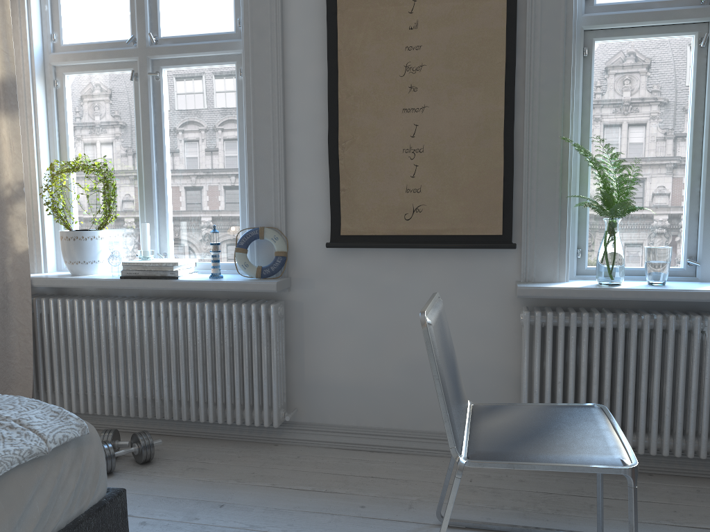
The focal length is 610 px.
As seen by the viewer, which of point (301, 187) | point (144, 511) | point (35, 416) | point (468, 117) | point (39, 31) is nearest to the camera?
point (35, 416)

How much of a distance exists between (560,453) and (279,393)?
57.3 inches

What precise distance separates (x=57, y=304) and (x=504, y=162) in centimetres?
211

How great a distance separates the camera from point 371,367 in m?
2.70

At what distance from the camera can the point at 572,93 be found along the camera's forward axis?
240 cm

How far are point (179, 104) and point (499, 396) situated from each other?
1.97 m

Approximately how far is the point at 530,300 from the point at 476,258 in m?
0.28

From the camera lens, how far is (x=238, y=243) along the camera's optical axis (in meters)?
2.67

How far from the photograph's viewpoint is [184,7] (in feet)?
9.29

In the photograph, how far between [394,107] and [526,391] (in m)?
1.26

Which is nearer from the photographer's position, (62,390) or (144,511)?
(144,511)

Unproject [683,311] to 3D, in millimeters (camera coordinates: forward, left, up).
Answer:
(2394, -1278, -133)

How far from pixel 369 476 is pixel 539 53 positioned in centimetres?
178

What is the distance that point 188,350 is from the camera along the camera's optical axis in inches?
107

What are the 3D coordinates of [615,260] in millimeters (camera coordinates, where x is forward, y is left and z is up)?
(2316, -981, 62)

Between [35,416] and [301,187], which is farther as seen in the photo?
[301,187]

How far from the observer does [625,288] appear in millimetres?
2262

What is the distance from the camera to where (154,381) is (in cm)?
277

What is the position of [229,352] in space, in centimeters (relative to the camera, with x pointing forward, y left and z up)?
(269, 55, -33)

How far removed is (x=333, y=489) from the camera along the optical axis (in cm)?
232

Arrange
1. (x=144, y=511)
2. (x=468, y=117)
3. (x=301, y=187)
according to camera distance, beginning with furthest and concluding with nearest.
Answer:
(x=301, y=187) → (x=468, y=117) → (x=144, y=511)

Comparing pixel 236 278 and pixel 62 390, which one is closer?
pixel 236 278

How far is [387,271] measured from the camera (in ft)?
8.63
